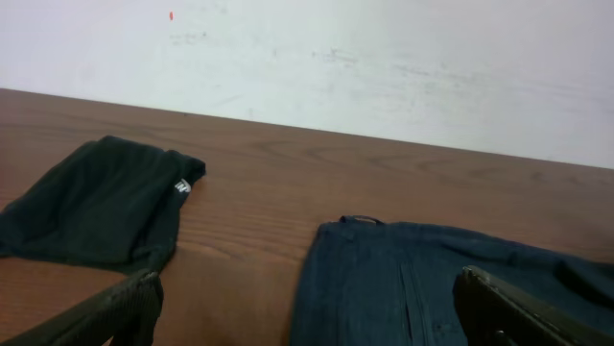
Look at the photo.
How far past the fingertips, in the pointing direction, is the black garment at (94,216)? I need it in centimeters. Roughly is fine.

18 cm

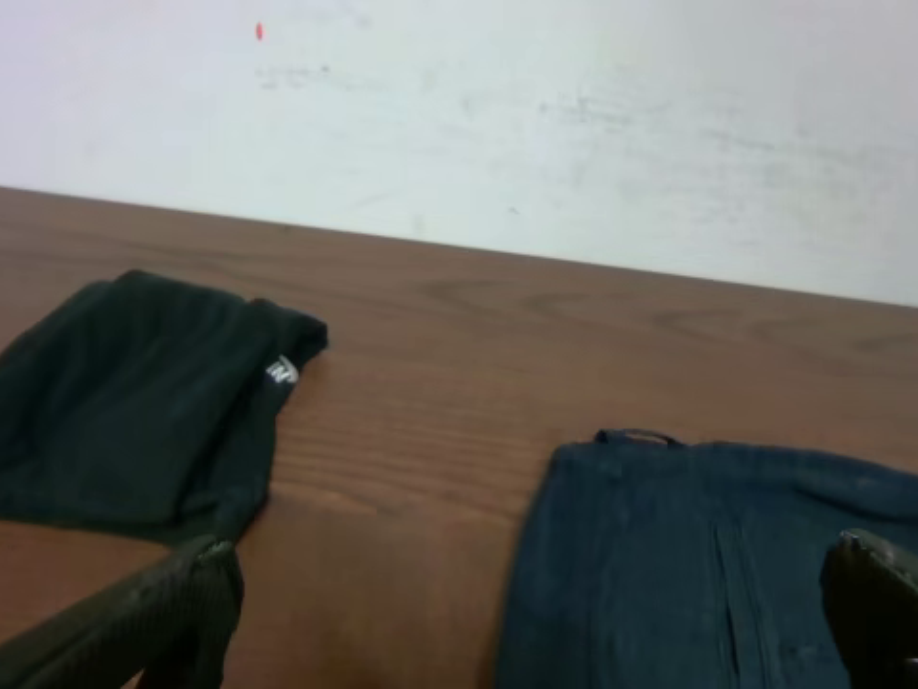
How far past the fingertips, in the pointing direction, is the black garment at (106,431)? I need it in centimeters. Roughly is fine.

18 cm

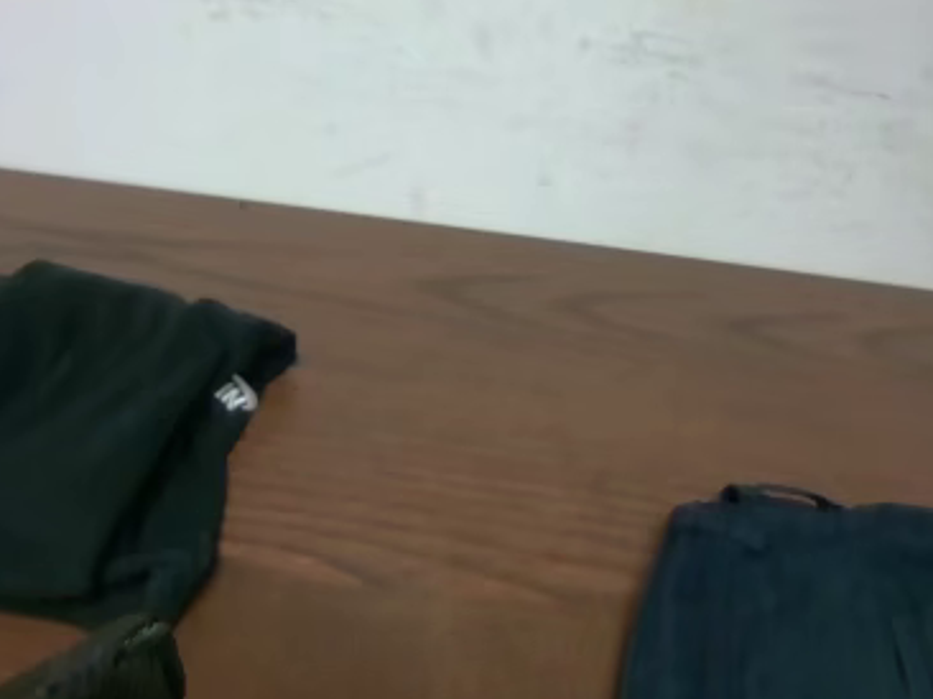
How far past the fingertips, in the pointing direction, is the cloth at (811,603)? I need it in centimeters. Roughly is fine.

18 cm

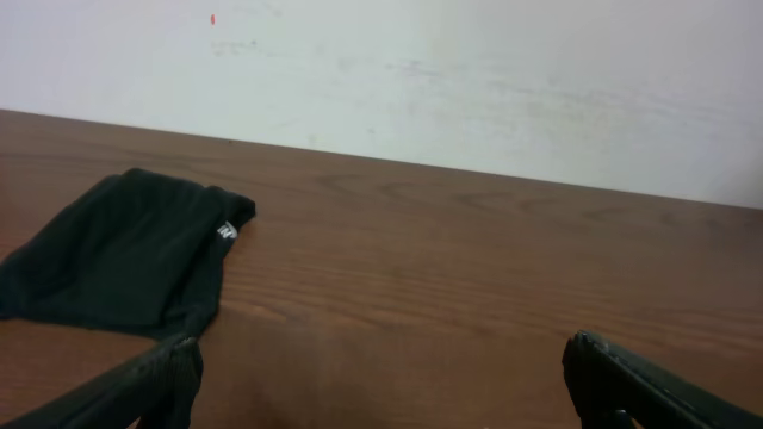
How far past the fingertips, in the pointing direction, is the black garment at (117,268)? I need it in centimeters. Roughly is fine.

18 cm

